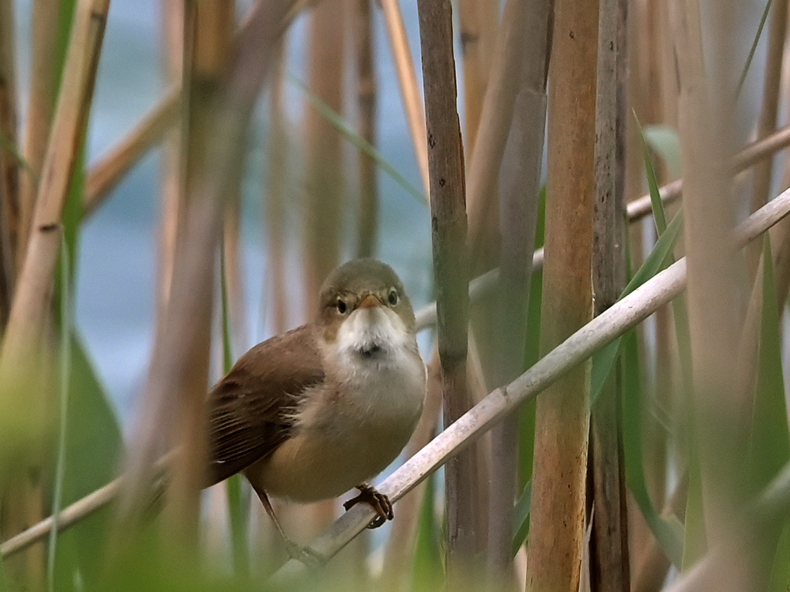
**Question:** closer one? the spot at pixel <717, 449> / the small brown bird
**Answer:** spot at pixel <717, 449>

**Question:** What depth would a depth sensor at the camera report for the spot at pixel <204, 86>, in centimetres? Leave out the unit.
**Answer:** 21.0

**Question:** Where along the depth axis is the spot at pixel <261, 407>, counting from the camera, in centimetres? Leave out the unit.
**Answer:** 36.0

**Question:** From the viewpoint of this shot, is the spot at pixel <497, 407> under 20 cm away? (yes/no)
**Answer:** No.

